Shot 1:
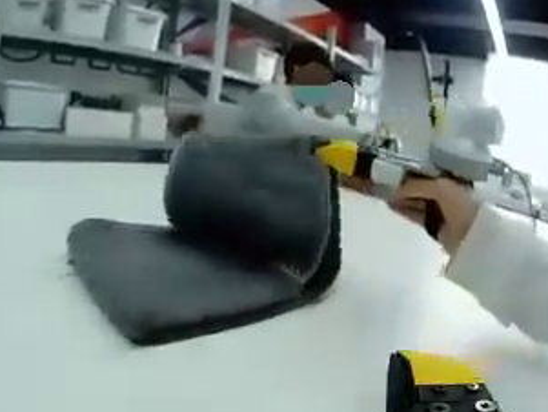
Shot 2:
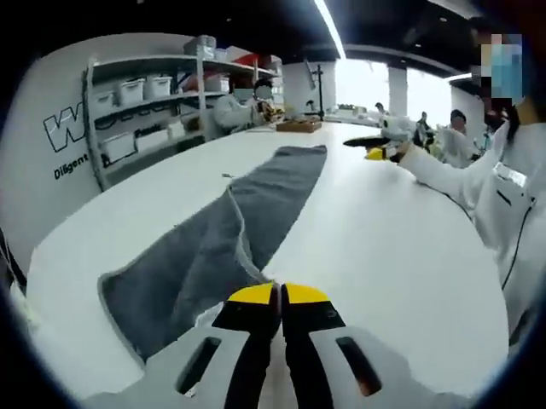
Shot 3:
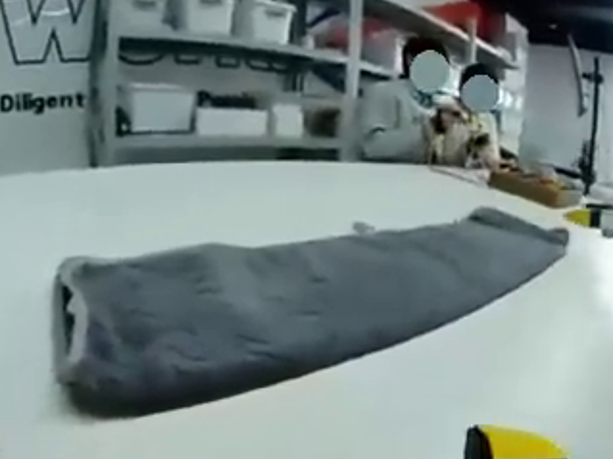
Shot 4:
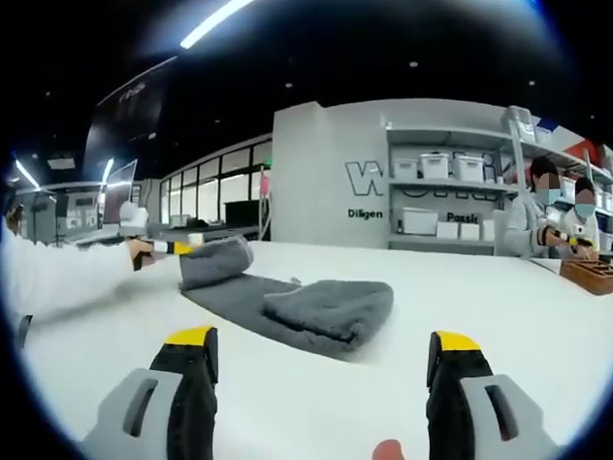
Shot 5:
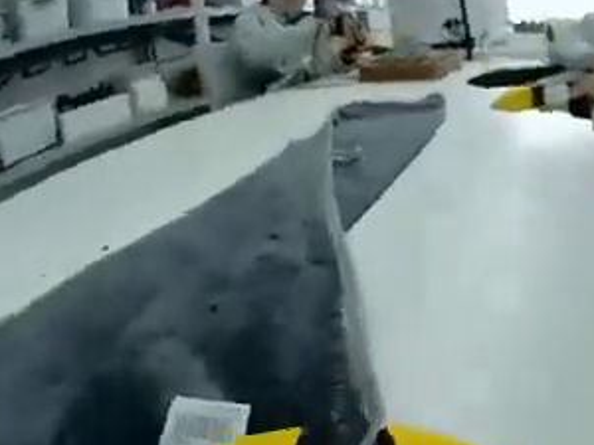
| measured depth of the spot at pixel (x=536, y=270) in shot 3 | 45.4 centimeters |
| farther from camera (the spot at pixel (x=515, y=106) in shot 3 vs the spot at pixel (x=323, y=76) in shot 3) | the spot at pixel (x=515, y=106) in shot 3 |
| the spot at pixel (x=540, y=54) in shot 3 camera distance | 516.7 centimeters |
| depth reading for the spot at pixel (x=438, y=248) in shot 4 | 209.1 centimeters |
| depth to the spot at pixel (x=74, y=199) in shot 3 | 54.8 centimeters |
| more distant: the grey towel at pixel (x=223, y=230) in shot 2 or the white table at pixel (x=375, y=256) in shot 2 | the grey towel |
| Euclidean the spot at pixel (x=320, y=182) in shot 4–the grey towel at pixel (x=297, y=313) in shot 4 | 266.7 centimeters |
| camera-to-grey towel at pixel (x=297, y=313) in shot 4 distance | 25.3 centimeters |
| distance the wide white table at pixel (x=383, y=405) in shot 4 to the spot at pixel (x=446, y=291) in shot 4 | 33.9 centimeters |
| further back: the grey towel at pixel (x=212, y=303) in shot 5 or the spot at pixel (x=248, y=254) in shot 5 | the spot at pixel (x=248, y=254) in shot 5 |
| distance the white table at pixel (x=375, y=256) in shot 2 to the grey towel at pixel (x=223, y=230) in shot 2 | 22.1 centimeters |
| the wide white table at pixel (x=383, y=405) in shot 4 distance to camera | 11.7 centimeters |
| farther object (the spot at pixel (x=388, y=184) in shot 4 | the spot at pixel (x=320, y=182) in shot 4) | the spot at pixel (x=320, y=182) in shot 4 |
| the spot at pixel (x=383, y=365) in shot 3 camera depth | 24.8 centimeters |
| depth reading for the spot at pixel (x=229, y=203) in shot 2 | 32.9 centimeters |
